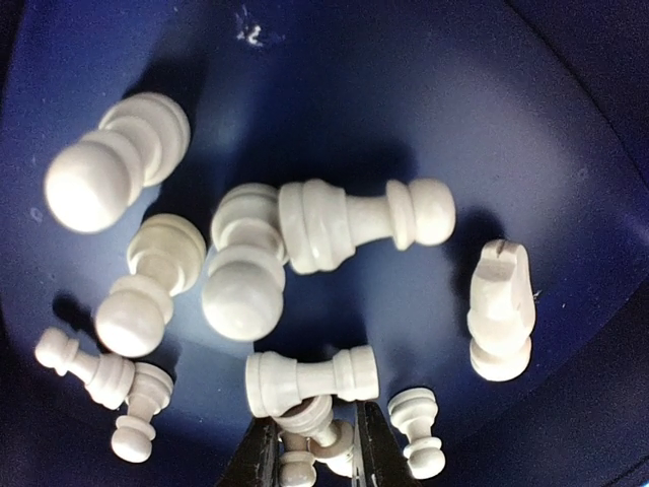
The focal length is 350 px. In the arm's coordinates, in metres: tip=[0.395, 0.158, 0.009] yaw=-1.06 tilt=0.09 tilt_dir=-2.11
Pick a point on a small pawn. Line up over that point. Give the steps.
Small pawn: at (326, 222)
Spot straight below the gripper: (315, 422)
Error right in the picture ≈ 0.002 m
Error up in the picture ≈ 0.065 m
Picture right, in the arm's axes = (cos(yaw), sin(yaw)) = (cos(-1.06), sin(-1.06)) = (0.489, -0.872)
Picture up, in the arm's axes = (-sin(yaw), cos(yaw)) = (0.872, 0.489)
Move = error right × picture right + error up × picture up = 0.002 × (0.489, -0.872) + 0.065 × (0.872, 0.489) = (0.058, 0.030) m
New position = tip + move = (0.395, 0.158) + (0.058, 0.030) = (0.453, 0.188) m
Distance to move = √(0.058² + 0.030²) = 0.065 m
Lined up to begin with (within 0.02 m)? 0.065 ≥ 0.02, so no
